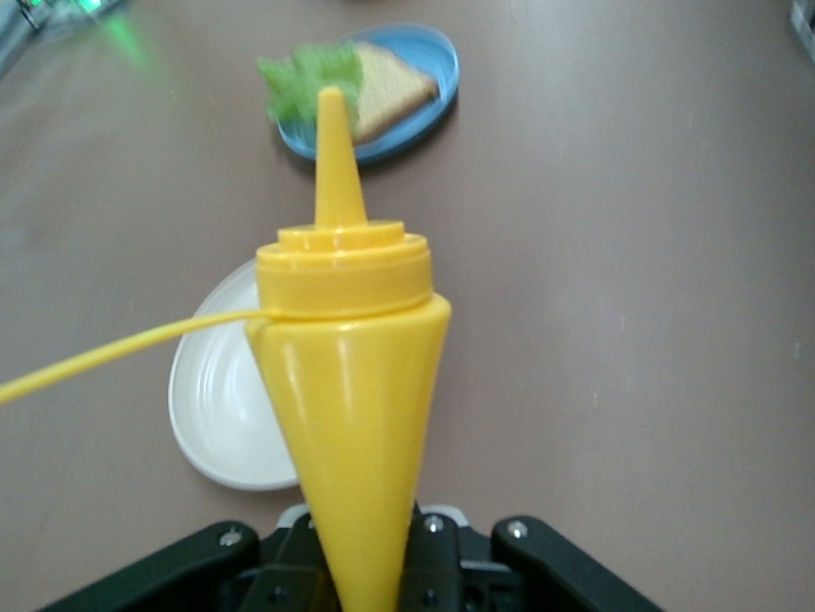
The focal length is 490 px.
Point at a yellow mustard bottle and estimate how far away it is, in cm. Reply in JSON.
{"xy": [347, 360], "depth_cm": 9.6}
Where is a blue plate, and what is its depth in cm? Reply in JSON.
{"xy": [420, 45], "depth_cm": 47.5}
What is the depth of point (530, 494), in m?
0.29
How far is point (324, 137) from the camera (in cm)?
12.1
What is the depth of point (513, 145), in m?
0.41
